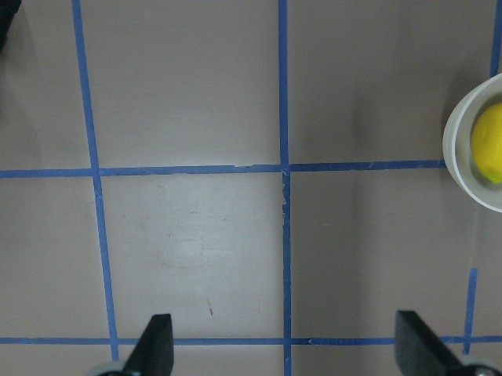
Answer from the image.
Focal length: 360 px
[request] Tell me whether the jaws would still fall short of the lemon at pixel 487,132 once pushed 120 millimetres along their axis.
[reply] yes
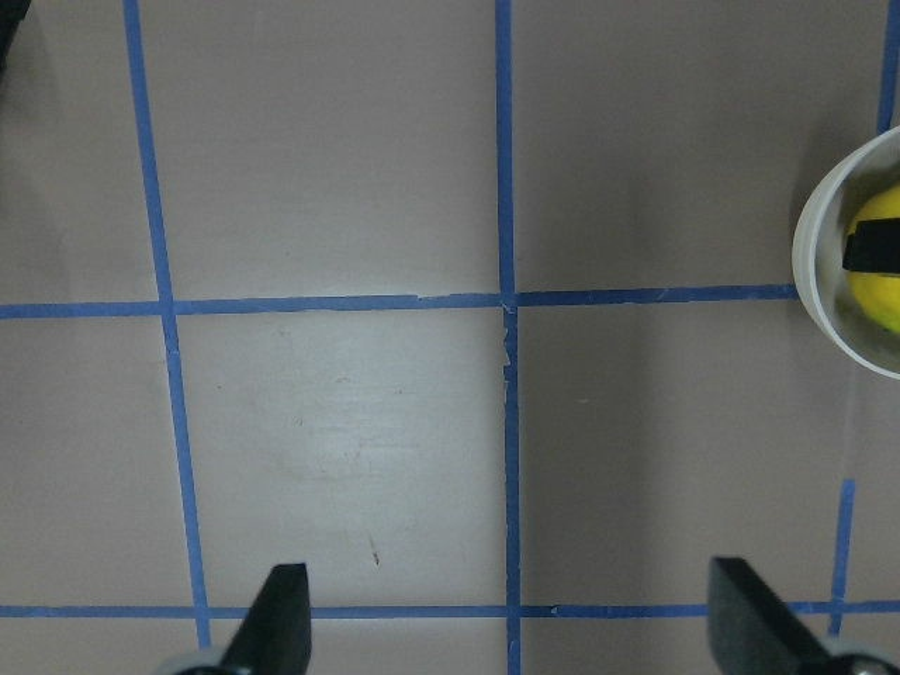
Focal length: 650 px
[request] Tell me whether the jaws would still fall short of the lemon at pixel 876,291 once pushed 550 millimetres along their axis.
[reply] no
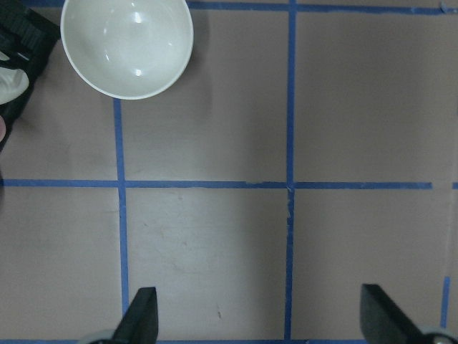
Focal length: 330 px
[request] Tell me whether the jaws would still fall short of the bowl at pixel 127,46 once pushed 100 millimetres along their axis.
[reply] yes
